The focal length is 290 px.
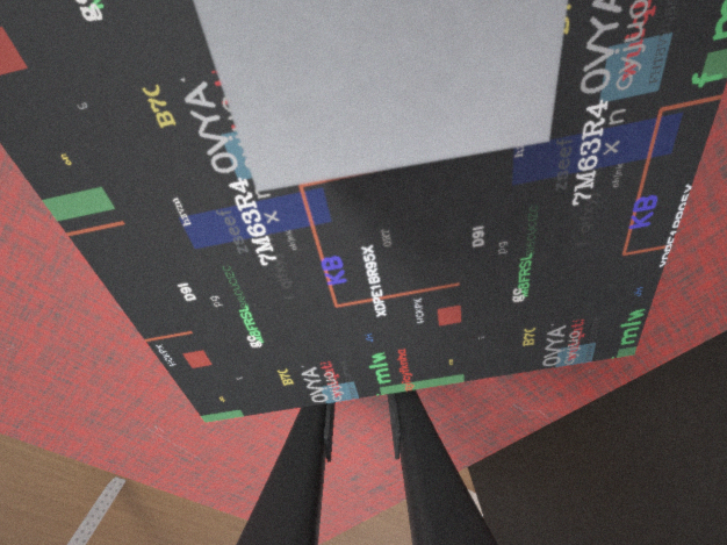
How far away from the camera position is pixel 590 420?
413 mm

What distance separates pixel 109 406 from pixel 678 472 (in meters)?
0.54

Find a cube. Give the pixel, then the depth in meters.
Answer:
(381, 77), 0.027 meters

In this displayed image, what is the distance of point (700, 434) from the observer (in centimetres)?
33.0

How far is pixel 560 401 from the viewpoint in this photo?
15.7cm

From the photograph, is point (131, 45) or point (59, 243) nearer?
point (131, 45)

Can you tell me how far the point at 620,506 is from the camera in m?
0.34

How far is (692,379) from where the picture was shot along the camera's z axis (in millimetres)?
361

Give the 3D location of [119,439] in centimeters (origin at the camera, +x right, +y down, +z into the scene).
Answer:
(-13.7, 9.4, 16.3)

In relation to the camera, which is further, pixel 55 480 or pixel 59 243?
pixel 55 480

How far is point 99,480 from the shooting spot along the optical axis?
1.50 meters

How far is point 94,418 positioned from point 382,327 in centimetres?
17.7

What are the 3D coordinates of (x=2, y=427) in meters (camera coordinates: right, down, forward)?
(-0.193, 0.082, 0.155)

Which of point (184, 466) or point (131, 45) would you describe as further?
point (184, 466)

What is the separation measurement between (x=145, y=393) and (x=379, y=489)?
15.6cm

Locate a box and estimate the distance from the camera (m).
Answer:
[368, 242], 0.068 m

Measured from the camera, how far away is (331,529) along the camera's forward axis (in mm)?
222

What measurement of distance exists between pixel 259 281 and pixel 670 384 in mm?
541

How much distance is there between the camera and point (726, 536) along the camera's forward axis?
0.916 ft
